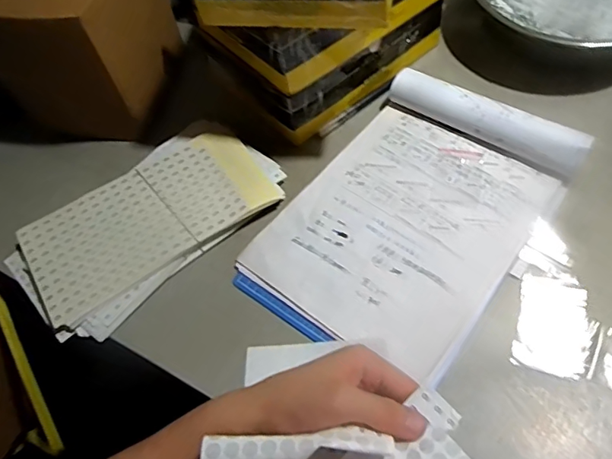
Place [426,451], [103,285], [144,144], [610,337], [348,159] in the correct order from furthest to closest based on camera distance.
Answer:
[144,144], [348,159], [103,285], [610,337], [426,451]

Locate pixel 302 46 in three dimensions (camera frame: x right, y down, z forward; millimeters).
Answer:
(-3, -172, 469)

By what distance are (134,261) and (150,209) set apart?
2.30 inches

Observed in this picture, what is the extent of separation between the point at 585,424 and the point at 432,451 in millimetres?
144

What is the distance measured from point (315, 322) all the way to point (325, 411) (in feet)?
0.423

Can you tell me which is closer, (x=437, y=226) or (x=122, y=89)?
(x=437, y=226)

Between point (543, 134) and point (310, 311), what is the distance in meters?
0.291

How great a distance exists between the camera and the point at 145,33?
589mm

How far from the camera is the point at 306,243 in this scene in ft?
1.588

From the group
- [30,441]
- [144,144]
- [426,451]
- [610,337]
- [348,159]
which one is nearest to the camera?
[426,451]

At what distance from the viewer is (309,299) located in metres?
0.458

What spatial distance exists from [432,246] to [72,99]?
16.14 inches

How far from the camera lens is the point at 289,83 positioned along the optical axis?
0.490 meters

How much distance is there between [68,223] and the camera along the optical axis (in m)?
0.505

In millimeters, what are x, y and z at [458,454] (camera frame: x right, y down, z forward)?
(101, 149, 324)

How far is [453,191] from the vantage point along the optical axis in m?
0.499

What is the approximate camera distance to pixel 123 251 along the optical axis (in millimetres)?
482

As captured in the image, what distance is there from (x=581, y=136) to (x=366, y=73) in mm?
235

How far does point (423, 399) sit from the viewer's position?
0.349 metres

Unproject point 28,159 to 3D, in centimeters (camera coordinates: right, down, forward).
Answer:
(-31.7, -8.0, 59.7)

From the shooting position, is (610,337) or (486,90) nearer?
(610,337)

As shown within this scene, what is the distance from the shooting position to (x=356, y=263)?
0.469 meters

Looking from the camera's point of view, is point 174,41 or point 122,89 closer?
point 122,89
